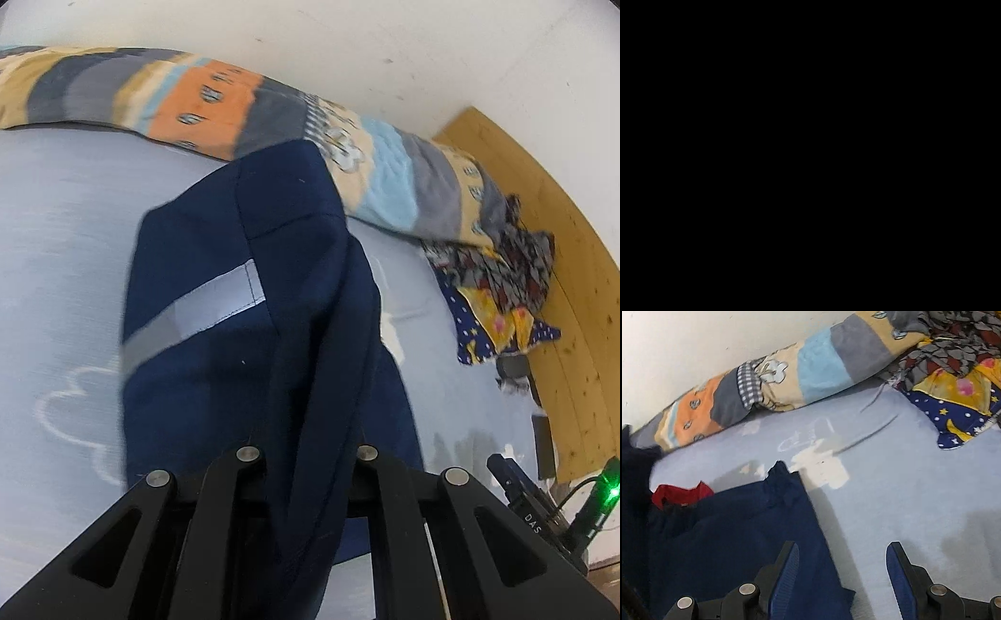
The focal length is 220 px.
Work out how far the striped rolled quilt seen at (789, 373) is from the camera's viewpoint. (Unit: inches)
22.0 in
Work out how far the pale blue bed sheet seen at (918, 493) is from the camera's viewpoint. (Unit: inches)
10.9 in
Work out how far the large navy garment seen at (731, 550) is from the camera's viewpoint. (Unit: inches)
10.5 in
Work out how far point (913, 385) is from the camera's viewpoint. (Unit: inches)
16.3 in
